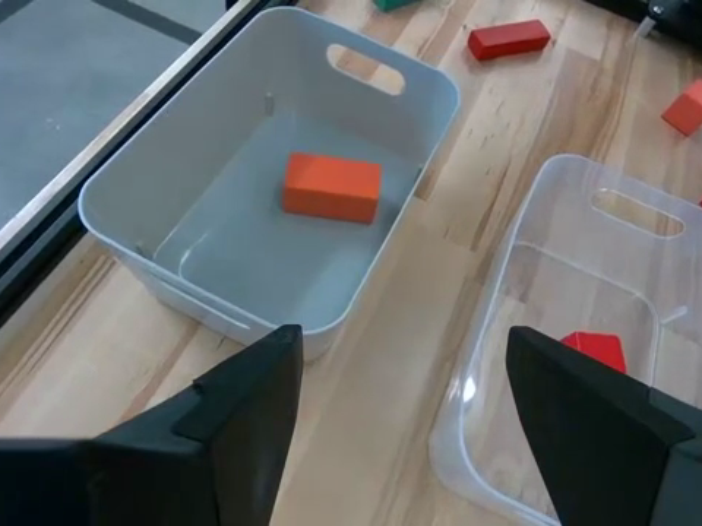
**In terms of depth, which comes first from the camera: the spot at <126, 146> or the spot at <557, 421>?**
The spot at <557, 421> is nearer the lens.

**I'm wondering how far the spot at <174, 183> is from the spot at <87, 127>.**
132.2 centimetres or so.

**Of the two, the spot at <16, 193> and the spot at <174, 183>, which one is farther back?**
The spot at <16, 193> is more distant.

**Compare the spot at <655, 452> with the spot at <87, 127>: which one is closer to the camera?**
The spot at <655, 452> is closest.

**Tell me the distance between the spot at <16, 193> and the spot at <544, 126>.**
roughly 135.5 centimetres

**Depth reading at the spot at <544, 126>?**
It's about 40.1 centimetres away.

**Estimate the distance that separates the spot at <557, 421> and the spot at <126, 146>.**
Straight line: 23.2 centimetres.

